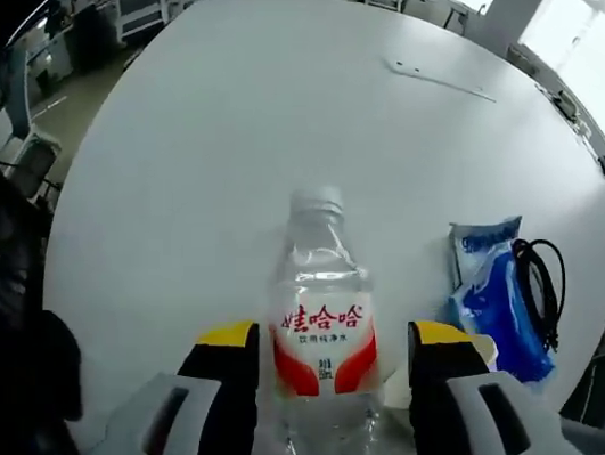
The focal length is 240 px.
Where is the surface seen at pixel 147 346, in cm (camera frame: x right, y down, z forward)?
(-10.9, 8.0, 12.6)

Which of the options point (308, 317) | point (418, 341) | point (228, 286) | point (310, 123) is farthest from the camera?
point (310, 123)

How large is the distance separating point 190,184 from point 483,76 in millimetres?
706

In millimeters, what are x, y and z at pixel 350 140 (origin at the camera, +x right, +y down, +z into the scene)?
(44, -83, 217)

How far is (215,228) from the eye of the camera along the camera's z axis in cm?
16.7

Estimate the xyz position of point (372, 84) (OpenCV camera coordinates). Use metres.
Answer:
(0.087, -0.190, 0.271)

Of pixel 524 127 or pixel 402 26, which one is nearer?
pixel 524 127

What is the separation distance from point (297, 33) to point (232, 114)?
0.266 metres

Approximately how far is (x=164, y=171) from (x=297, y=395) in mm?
194

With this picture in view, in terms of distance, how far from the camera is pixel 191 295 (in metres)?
0.145

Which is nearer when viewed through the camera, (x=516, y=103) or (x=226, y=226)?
(x=226, y=226)

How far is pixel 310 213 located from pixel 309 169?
0.252 ft

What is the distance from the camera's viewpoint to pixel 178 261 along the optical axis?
0.504 feet

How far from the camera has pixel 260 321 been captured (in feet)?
0.471

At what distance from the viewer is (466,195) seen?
207 mm

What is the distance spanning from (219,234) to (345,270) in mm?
97

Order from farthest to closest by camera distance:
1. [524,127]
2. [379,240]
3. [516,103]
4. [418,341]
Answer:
[516,103], [524,127], [379,240], [418,341]

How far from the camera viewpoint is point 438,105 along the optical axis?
27.5 cm

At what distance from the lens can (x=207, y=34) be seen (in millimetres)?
315

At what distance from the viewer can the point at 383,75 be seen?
28.9 centimetres

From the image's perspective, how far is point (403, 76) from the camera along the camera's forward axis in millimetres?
298

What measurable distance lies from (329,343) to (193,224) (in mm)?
129

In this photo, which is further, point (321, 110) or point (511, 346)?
point (321, 110)
